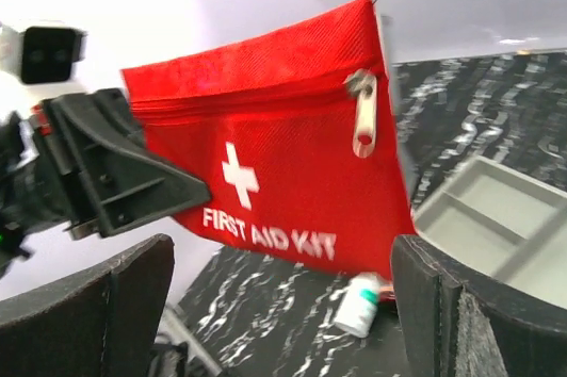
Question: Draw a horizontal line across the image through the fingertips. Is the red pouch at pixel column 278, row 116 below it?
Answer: no

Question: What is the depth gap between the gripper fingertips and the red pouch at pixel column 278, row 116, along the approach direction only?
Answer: 6.7 cm

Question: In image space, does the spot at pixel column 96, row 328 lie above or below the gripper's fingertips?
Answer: below

